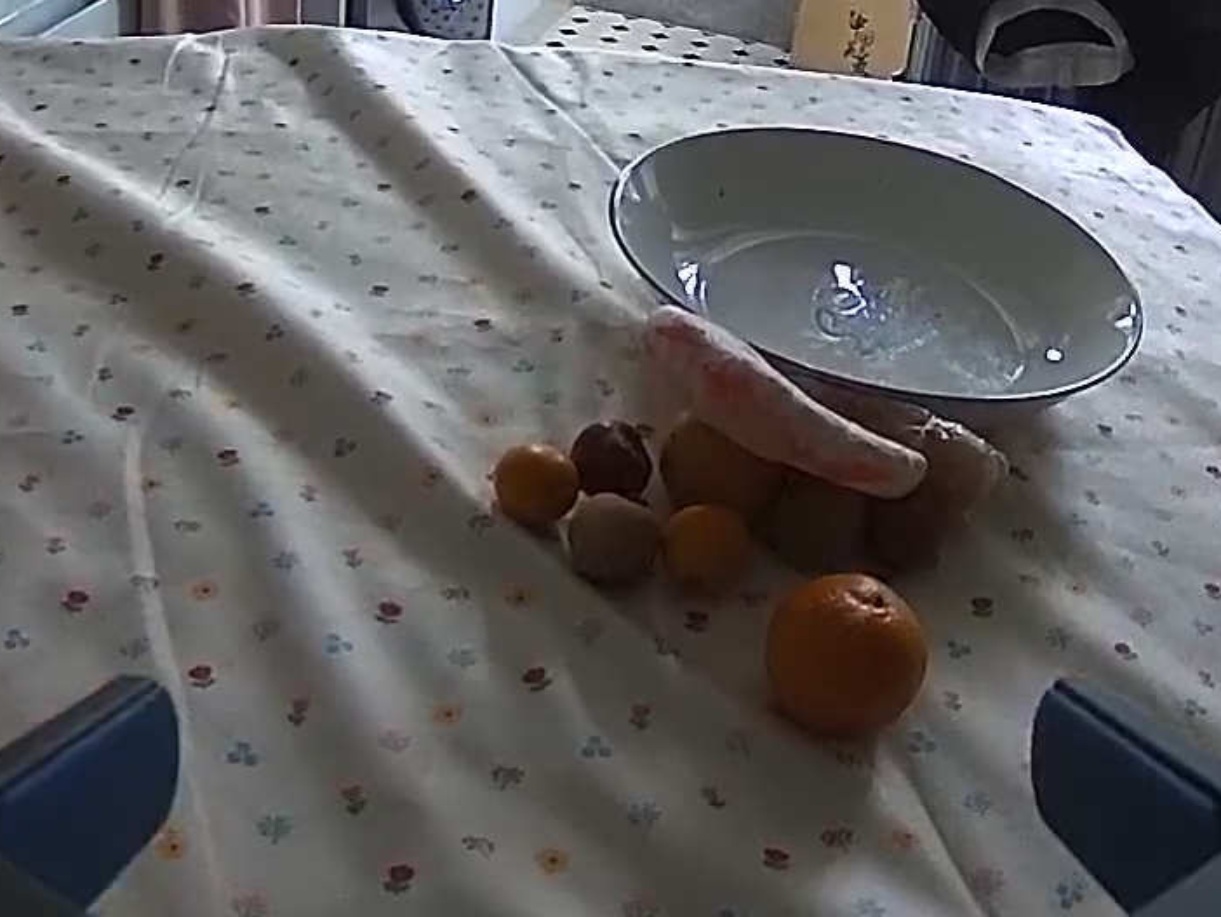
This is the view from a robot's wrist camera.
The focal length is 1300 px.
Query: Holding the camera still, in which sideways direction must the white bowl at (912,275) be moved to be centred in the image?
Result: left
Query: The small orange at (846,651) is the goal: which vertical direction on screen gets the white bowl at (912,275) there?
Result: down
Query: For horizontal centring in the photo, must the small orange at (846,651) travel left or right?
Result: left
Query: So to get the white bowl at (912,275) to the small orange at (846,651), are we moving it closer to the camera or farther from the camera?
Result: closer
